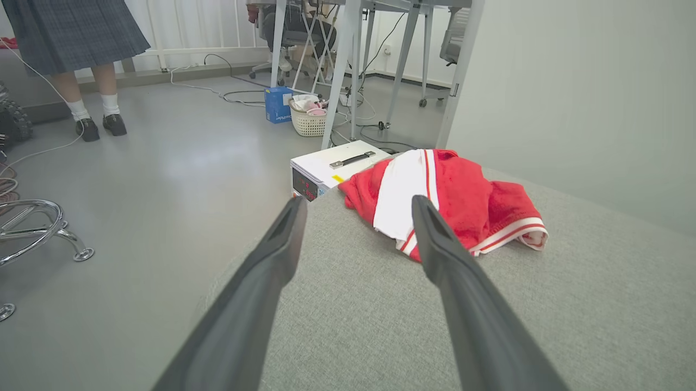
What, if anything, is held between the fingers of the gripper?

Nothing

At what distance from the camera does the garment at [456, 201] appear?

12.1 inches

Please compare the point at [525, 251] and the point at [138, 124] and say which is nearer to the camera.

The point at [525, 251]

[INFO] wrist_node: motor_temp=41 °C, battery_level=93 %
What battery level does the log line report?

The log line reports a battery level of 93 %.

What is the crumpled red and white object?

It is a piece of clothing that appears to be a jacket.

Say the depth of the laundry basket at [307, 119].

57.5 inches

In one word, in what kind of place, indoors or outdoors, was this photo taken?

Indoors

The garment at [456, 201] to the laundry basket at [307, 119], how far?

49.8 inches

